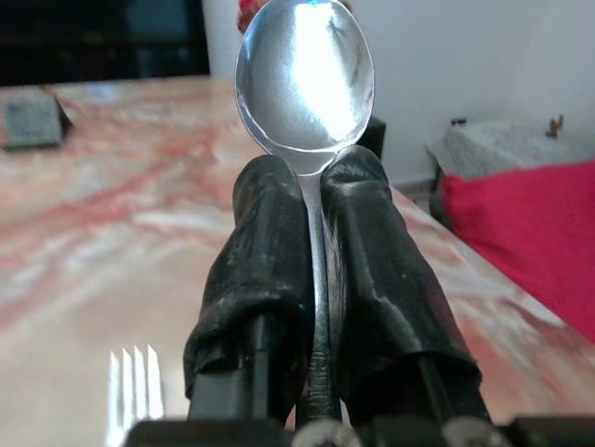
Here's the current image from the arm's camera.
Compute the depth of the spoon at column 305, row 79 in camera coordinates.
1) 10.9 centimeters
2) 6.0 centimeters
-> 1
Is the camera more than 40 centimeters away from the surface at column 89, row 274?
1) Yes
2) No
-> 2
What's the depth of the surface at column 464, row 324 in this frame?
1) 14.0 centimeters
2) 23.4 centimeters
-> 2
